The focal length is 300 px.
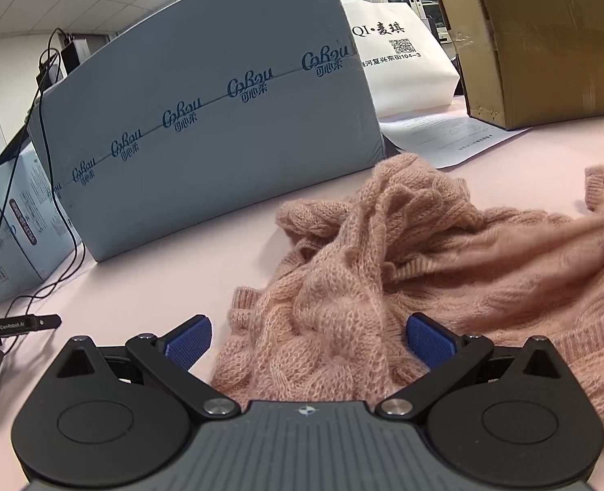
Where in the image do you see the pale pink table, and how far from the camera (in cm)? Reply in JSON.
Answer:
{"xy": [152, 274], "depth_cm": 31.5}

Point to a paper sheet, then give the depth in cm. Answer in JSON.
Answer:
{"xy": [452, 138], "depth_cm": 37.3}

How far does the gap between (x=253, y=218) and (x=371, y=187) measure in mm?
207

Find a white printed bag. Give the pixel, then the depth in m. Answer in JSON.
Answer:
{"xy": [403, 59], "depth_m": 0.483}

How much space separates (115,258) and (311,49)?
399 mm

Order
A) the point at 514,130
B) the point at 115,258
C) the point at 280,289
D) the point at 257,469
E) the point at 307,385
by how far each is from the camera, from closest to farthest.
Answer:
the point at 257,469 → the point at 307,385 → the point at 280,289 → the point at 514,130 → the point at 115,258

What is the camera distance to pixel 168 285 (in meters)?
0.28

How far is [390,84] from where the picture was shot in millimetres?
494

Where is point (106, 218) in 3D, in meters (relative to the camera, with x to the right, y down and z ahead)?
(-0.290, -0.040, 0.380)

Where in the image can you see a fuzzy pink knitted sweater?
(387, 274)

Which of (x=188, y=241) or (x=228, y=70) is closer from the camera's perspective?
(x=228, y=70)

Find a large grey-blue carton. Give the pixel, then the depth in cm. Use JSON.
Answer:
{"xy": [217, 136], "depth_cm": 33.1}

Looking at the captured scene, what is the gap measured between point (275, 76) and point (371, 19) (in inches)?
15.99

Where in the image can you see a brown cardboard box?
(549, 51)

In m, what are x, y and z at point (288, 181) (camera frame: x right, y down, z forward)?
(-0.017, -0.079, 0.367)

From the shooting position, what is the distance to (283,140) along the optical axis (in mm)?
338

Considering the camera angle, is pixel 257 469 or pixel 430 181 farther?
pixel 430 181

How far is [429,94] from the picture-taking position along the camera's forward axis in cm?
49.6

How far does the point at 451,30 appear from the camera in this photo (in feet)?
1.17

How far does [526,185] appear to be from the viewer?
0.22 metres

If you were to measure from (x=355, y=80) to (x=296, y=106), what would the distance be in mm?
74

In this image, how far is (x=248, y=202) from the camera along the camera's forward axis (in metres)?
0.38

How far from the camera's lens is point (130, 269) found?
1.143 ft
